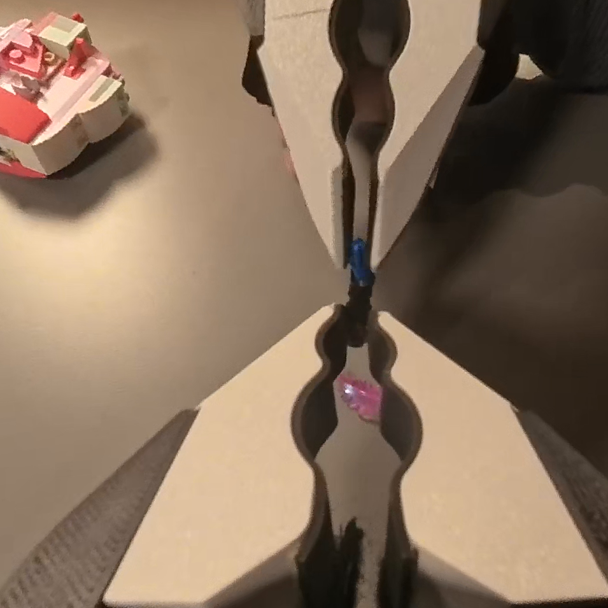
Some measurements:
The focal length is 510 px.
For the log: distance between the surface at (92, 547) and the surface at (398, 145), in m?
0.113 metres
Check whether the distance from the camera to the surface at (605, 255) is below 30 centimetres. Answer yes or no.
Yes
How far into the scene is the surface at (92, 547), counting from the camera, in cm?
7.1 centimetres
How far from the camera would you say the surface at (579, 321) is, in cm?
20.1 centimetres
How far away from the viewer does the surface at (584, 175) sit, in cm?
24.5 centimetres
